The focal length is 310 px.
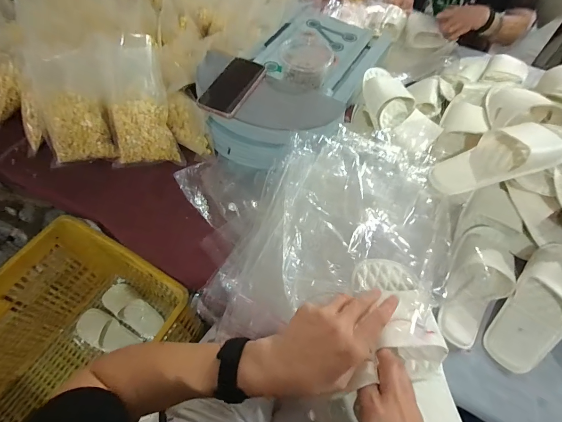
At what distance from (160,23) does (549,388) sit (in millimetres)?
968

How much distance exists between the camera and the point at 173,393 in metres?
0.34

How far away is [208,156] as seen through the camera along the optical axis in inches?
26.73

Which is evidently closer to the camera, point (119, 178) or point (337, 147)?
point (337, 147)

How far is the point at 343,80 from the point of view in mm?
741

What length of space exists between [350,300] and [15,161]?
28.29 inches

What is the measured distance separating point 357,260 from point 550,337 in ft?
1.11

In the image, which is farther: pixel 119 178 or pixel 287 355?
pixel 119 178

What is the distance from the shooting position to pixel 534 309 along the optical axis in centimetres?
51.7

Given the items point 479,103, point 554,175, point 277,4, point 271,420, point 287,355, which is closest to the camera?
point 287,355

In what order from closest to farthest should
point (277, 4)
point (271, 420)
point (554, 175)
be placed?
1. point (554, 175)
2. point (271, 420)
3. point (277, 4)

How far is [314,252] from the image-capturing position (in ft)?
1.76

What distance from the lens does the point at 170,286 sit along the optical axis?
900mm

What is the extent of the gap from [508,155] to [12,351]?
4.270ft

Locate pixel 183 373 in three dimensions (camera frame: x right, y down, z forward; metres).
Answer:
(-0.111, 0.185, 0.345)

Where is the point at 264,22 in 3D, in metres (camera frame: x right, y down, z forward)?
(-0.043, -0.463, 0.792)

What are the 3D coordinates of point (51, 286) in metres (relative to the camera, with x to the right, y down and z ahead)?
(-0.679, 0.226, 0.899)

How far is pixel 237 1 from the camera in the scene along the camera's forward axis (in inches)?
30.66

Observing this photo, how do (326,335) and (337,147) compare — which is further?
(337,147)

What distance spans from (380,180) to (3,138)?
0.81m

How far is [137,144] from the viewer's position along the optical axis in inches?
24.18

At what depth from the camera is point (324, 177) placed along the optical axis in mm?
571

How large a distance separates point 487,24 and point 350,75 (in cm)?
45.3
